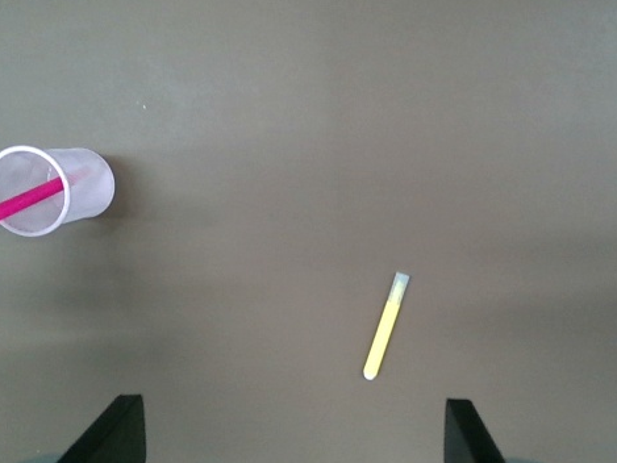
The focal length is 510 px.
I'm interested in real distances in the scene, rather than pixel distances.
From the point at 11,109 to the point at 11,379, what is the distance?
1.120 ft

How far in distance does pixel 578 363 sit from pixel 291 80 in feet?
1.516

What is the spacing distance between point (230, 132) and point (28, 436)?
0.483 m

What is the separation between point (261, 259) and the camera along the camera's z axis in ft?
1.978

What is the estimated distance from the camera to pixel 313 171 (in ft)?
1.893

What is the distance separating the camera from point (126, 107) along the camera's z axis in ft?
1.939

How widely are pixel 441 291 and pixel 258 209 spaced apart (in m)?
0.231

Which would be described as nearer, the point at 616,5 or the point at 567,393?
the point at 616,5

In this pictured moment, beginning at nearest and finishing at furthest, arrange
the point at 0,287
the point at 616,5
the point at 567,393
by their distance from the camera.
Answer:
1. the point at 616,5
2. the point at 567,393
3. the point at 0,287

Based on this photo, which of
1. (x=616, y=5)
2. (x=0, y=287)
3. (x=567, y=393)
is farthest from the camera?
(x=0, y=287)

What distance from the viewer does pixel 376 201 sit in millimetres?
574

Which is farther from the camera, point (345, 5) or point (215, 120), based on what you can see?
point (215, 120)

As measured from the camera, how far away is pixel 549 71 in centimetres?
52.6

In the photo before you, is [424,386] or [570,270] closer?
[570,270]

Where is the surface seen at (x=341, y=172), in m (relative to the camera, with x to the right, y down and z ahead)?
(0.038, -0.066, 0.573)

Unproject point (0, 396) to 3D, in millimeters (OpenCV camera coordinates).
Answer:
(-399, 214, 678)

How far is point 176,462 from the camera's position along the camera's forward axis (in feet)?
2.179

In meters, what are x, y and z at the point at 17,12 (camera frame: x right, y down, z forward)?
(-0.330, -0.250, 0.588)

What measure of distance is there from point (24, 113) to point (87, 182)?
143 mm

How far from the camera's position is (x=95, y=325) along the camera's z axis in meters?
0.644

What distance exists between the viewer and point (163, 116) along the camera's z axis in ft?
1.928

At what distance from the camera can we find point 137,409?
0.148m

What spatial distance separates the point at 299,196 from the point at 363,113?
11.8cm
